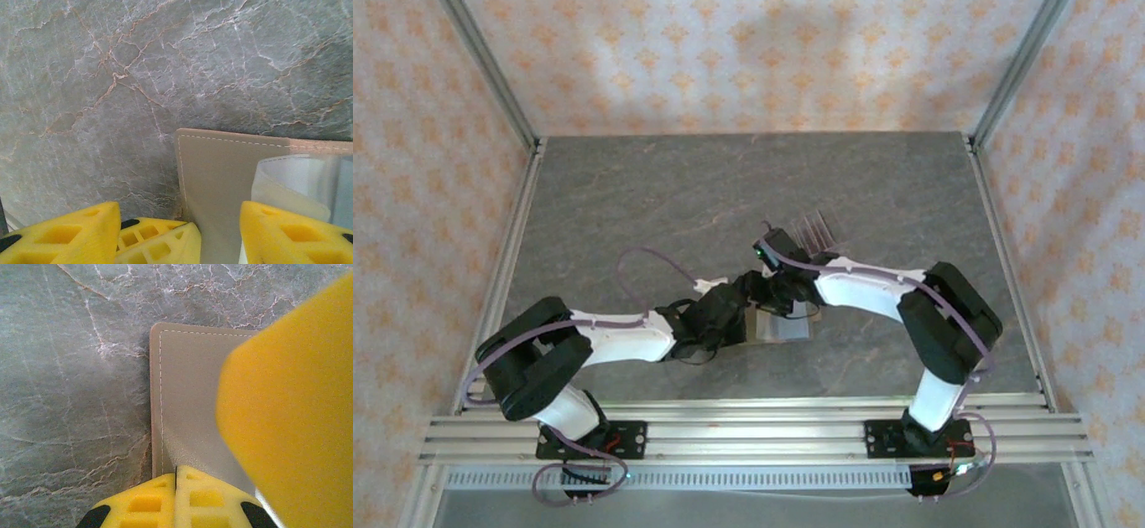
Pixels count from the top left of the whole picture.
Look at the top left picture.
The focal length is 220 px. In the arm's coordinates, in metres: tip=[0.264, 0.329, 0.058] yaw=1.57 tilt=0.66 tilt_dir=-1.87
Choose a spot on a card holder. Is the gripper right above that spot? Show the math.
Card holder: at (220, 175)
Where the gripper would land: (217, 178)
Gap right in the picture ≈ 0.003 m
Gap up in the picture ≈ 0.002 m
Picture right, in the arm's axes = (cos(yaw), sin(yaw)) = (cos(1.57), sin(1.57)) = (0.001, 1.000)
Picture up, in the arm's axes = (-sin(yaw), cos(yaw)) = (-1.000, 0.001)
Move = gap right * picture right + gap up * picture up = 0.003 * (0.001, 1.000) + 0.002 * (-1.000, 0.001) = (-0.002, 0.003) m
Target = tip + move = (0.264, 0.329) + (-0.002, 0.003) = (0.262, 0.332) m
Length of the move = sqrt((-0.002)^2 + 0.003^2) = 0.004 m
Lined up (within 0.02 m)? 0.004 < 0.02, so yes
